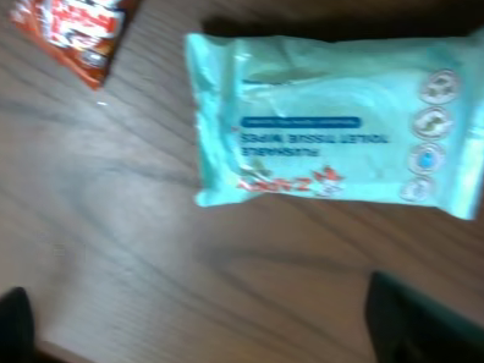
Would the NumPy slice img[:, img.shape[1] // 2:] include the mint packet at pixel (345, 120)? Yes.
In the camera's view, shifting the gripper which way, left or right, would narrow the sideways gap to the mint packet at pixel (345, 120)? Right.
